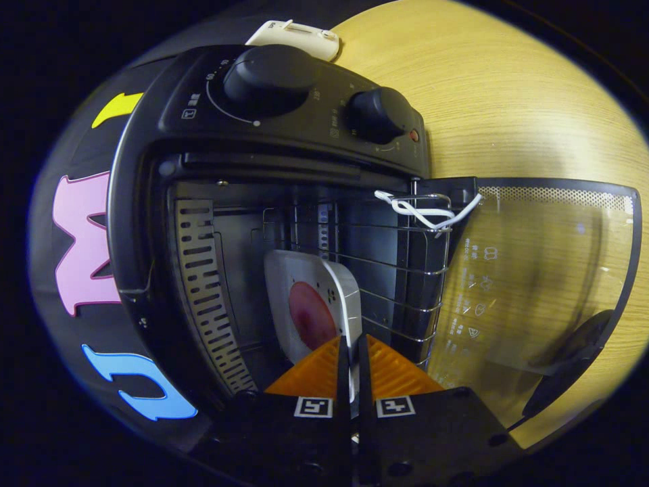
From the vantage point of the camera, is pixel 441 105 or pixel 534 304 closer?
pixel 534 304

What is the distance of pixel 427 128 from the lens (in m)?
0.148

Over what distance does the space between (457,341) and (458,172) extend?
15.3 cm

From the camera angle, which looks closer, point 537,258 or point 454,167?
point 537,258

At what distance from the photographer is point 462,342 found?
127 mm

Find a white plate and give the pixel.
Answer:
(339, 288)

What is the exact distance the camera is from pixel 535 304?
0.089 m

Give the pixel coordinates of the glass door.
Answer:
(538, 277)

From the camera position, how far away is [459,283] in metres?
0.133

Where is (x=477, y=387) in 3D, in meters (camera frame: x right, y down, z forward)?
(0.124, 0.144, 0.108)

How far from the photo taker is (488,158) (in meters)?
0.114

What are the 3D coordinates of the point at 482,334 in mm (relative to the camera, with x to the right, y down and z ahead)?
(114, 79, 116)

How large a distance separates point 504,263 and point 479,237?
29 mm

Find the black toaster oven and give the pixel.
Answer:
(200, 203)

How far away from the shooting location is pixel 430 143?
14.7 centimetres

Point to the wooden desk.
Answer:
(511, 101)

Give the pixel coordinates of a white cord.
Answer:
(428, 213)

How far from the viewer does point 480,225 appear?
12.3cm

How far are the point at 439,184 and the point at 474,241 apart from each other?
0.053 metres

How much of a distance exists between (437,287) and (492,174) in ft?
0.338

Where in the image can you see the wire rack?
(389,270)

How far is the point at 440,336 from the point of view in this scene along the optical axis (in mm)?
141
